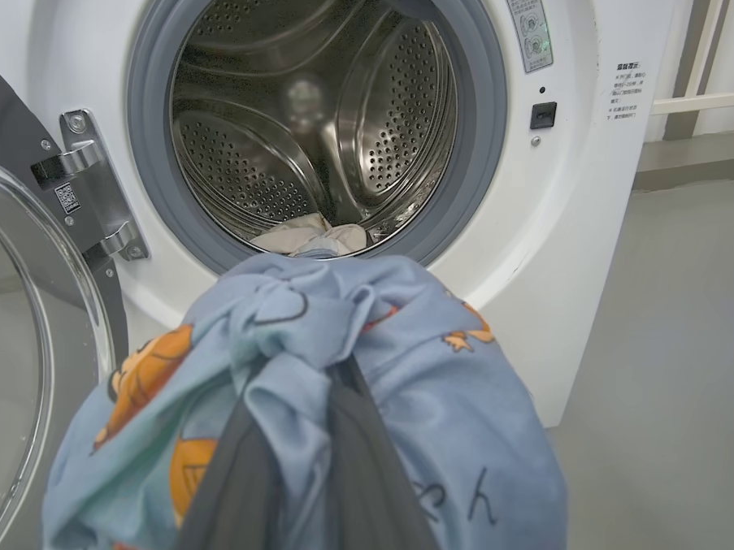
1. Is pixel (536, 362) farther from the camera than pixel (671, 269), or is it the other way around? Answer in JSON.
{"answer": "pixel (671, 269)"}
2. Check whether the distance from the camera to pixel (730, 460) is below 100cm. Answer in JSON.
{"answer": true}
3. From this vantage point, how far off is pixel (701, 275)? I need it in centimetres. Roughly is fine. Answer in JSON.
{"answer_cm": 88}
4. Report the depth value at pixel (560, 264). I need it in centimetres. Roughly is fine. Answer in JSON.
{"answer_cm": 43}
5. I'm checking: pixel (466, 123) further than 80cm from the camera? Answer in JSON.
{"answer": false}
